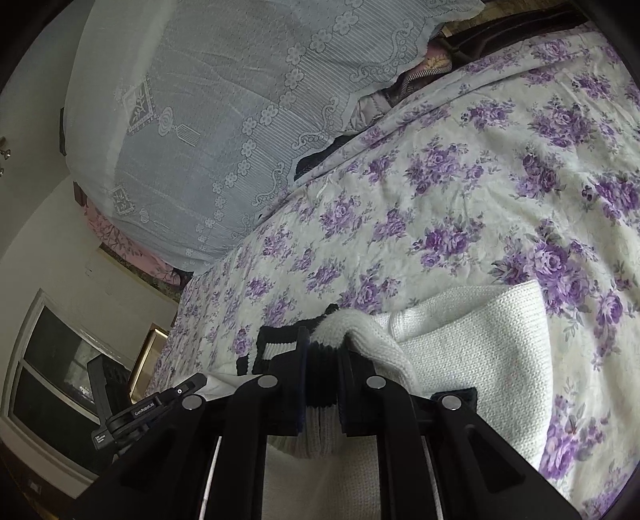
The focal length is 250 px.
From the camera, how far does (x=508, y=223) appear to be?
0.14 meters

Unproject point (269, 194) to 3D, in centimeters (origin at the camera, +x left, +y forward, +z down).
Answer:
(14.5, 64.6, -21.5)

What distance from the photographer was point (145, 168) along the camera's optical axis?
60.8 centimetres

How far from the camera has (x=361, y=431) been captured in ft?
0.22

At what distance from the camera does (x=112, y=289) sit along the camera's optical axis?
1.29m

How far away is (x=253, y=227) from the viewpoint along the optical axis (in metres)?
0.77

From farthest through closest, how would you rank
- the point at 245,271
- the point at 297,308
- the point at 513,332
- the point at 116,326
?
the point at 116,326
the point at 245,271
the point at 297,308
the point at 513,332

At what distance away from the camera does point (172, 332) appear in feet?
3.15

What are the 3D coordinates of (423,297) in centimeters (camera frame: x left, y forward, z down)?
(-7.5, 17.1, 1.9)

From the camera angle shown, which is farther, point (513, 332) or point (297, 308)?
point (297, 308)

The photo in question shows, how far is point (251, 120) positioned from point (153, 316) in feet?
5.23

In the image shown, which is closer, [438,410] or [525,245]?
[438,410]

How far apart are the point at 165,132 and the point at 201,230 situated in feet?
1.27

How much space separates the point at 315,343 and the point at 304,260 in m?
0.26

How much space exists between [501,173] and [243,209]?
687 mm

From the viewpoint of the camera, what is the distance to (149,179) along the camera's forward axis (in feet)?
2.10

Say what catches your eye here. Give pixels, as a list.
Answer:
- window (52,379)

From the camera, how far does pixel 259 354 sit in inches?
11.27
